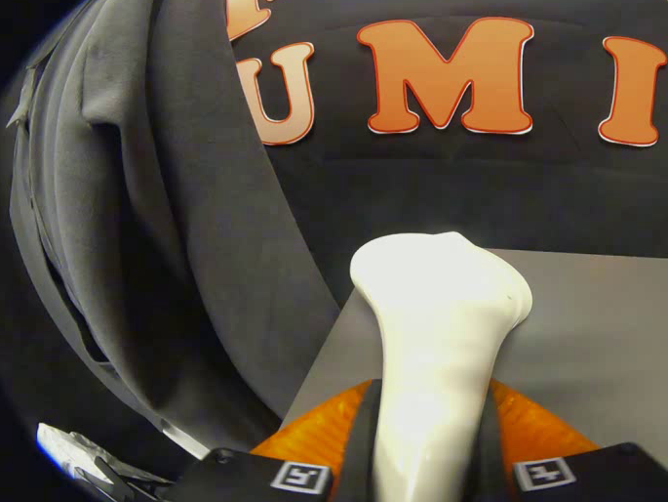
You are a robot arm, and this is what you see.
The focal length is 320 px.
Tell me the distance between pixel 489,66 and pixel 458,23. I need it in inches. ~5.6in
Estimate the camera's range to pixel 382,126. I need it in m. ~0.737m
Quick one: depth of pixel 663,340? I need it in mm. ~126mm
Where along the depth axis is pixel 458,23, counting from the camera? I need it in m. ~0.493m
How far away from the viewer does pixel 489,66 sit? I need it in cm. ~53.1cm
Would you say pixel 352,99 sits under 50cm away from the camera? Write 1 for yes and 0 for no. 0
